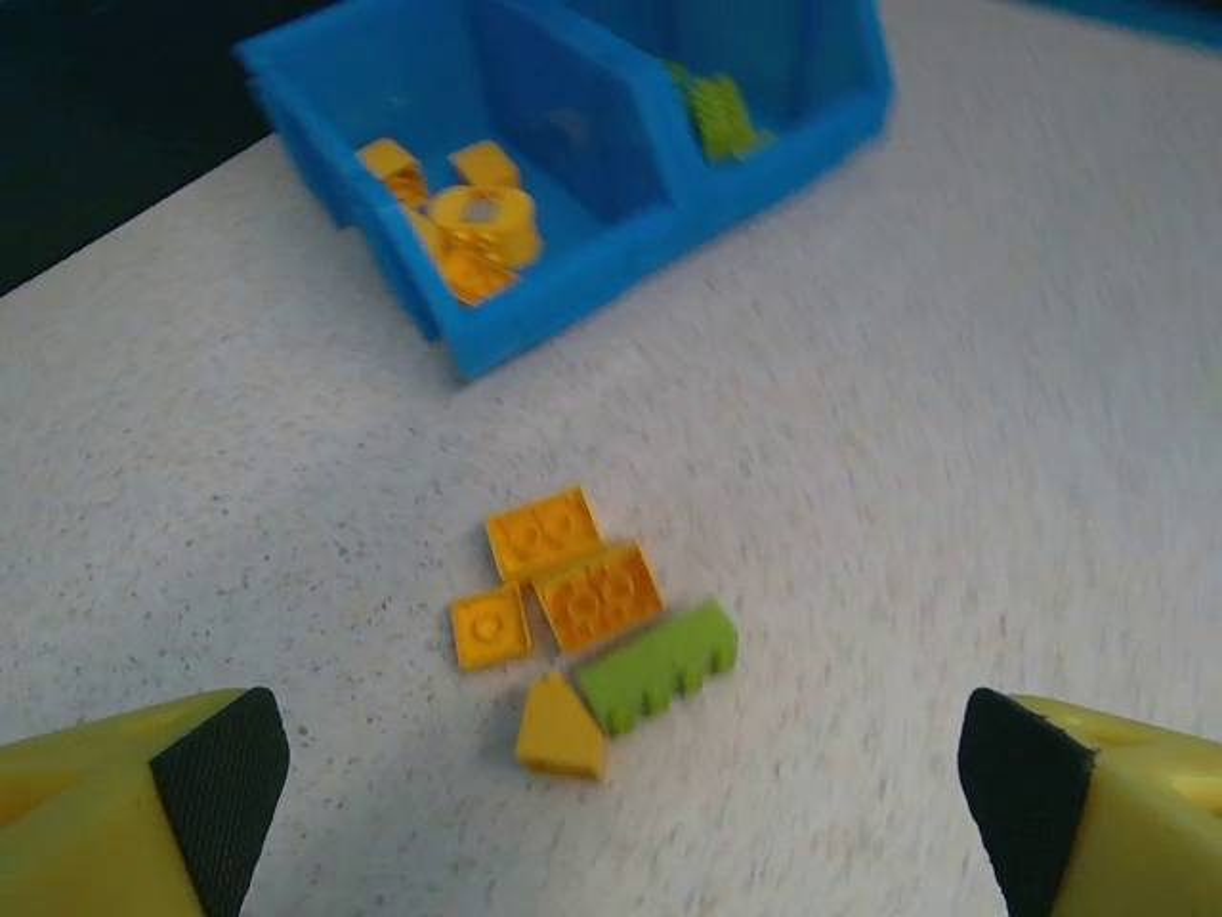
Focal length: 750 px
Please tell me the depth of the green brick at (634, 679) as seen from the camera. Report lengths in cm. 28.4 centimeters
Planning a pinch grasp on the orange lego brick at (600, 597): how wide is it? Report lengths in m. 0.033 meters
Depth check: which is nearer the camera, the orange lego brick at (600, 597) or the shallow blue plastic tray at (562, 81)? The orange lego brick
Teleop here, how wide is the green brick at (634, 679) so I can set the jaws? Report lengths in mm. 24 millimeters
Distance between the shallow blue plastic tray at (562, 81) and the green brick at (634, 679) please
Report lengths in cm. 33.8 centimeters
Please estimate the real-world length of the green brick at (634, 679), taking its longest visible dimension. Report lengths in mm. 63 millimeters
